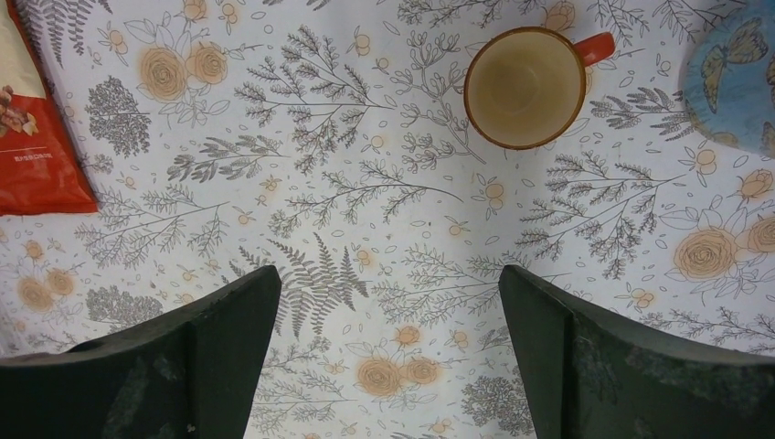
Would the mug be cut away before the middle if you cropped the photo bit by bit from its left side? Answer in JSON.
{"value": "no"}
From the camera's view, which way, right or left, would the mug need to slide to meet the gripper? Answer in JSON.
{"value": "left"}
